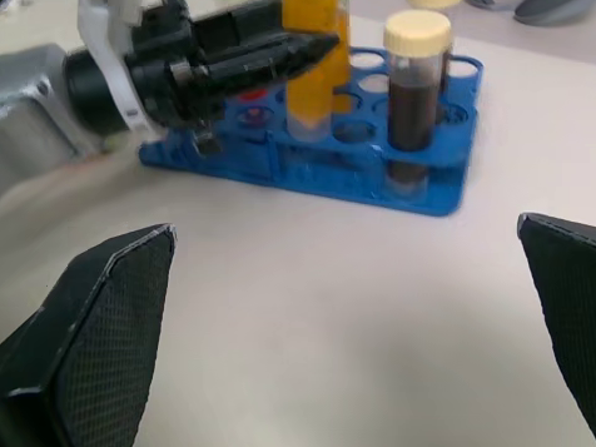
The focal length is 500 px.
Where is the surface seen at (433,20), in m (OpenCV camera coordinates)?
(0.070, -0.106, 0.253)

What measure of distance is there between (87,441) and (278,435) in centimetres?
17.0

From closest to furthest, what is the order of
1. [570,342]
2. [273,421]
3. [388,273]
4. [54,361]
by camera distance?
[54,361] < [570,342] < [273,421] < [388,273]

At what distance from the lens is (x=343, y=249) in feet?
0.98

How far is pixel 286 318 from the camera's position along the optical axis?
0.26 m

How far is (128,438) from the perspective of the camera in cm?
7.5

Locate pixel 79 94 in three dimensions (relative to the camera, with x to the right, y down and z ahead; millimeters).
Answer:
(-114, -67, 256)

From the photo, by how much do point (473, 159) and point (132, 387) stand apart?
32.0cm

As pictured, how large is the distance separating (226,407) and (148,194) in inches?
6.90

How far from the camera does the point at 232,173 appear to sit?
0.35 metres

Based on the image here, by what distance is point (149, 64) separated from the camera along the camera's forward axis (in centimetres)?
24.5

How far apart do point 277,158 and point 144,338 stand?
0.848 ft

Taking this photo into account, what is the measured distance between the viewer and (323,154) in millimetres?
348

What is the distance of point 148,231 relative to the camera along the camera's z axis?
91 mm

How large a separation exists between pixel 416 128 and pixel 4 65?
0.22 meters

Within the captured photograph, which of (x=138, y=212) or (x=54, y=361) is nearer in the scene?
(x=54, y=361)

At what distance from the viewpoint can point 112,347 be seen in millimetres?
70

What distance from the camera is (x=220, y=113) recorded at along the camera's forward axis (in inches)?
10.70

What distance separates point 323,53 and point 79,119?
0.446 ft

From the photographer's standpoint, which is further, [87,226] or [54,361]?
[87,226]

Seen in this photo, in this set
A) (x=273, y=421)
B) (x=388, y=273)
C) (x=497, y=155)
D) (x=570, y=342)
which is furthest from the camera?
(x=497, y=155)

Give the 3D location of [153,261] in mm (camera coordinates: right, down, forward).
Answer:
(-26, 7, 89)

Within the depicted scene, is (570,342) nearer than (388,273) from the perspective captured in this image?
Yes
